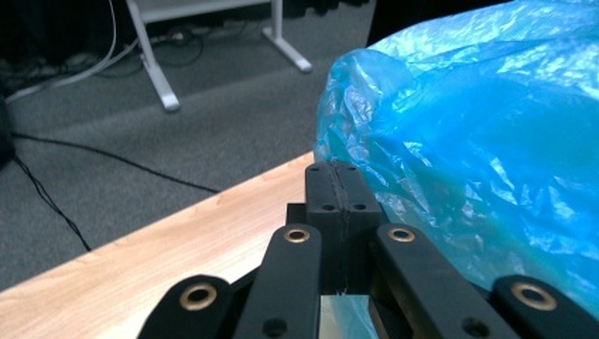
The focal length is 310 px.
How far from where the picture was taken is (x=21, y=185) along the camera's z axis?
112.0cm

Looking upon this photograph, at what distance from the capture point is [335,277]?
0.277ft

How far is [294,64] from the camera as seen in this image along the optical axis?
175.6 centimetres

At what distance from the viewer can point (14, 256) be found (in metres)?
0.959

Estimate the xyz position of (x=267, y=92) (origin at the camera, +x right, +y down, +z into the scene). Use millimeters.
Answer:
(-168, -400, 1577)

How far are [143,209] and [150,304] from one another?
33.93 inches

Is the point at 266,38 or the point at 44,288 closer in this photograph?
the point at 44,288

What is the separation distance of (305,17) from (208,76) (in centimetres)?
93.7

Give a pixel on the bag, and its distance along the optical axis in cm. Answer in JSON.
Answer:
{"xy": [482, 141], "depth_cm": 17.7}

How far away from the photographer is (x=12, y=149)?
46.38 inches

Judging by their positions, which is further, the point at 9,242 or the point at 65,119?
the point at 65,119

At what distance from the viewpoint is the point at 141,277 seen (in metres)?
0.353

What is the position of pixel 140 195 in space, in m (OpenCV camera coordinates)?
(-0.594, 0.094, 1.135)

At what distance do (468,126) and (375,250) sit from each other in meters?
0.140

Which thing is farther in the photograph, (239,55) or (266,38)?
(266,38)

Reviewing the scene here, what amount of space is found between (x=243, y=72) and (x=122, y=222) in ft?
3.233

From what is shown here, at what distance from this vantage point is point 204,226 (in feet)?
1.309

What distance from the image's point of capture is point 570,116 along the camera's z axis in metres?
0.170
